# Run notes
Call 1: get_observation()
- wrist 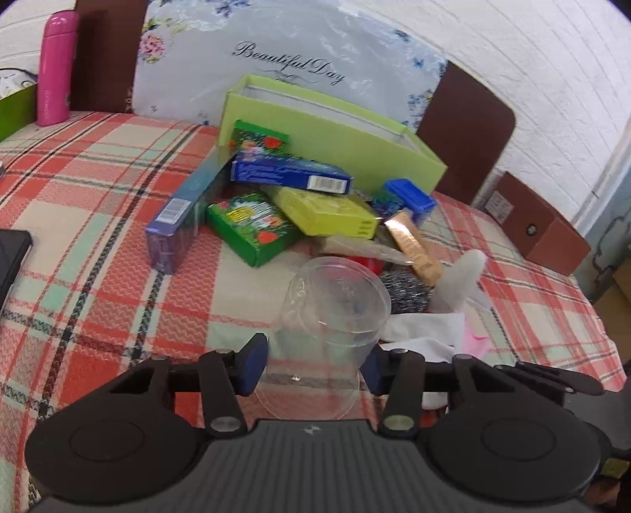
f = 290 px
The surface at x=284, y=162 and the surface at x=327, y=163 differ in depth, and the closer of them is the surface at x=284, y=162.
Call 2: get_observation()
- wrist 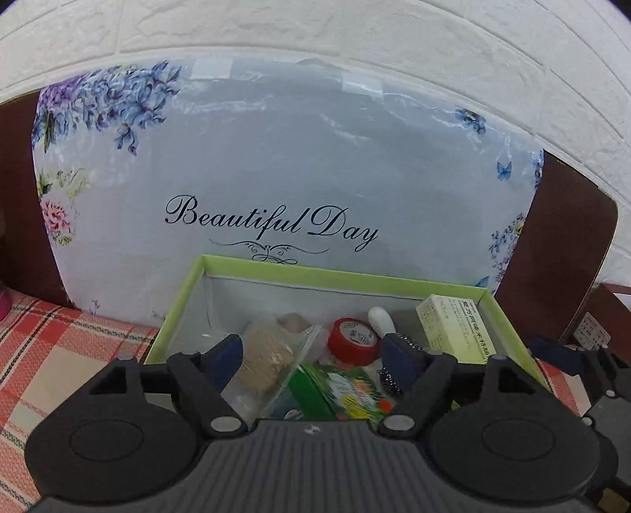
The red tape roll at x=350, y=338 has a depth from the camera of 242 mm.
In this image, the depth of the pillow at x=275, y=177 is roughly 206 mm.
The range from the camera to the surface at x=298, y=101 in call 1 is 402 mm.
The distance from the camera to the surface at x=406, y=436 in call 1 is 55 mm.
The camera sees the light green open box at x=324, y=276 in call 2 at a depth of 246 mm.
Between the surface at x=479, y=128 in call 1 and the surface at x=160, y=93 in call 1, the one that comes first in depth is the surface at x=160, y=93 in call 1.
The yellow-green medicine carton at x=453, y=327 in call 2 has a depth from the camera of 225 mm.
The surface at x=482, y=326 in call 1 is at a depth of 283 mm.
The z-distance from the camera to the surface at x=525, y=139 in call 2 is 194 mm.
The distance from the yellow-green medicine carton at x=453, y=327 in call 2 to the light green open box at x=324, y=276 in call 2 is 120 mm.
